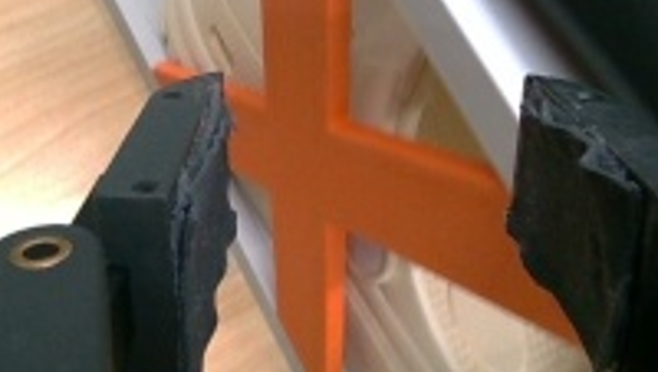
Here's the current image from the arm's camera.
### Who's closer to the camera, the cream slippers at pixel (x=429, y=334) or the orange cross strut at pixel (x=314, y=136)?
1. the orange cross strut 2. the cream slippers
1.

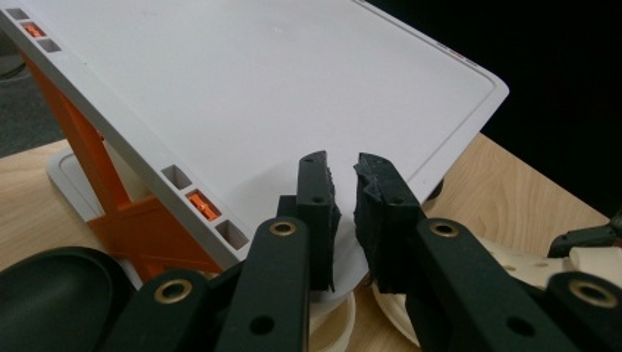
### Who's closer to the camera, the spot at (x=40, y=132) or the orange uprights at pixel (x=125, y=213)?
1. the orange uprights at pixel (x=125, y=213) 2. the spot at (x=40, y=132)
1.

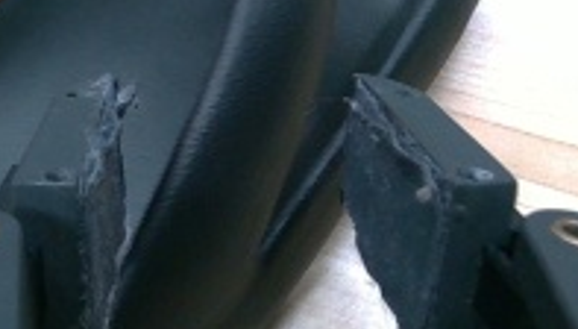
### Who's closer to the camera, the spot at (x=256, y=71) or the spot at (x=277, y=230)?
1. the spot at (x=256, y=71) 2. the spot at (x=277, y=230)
1.

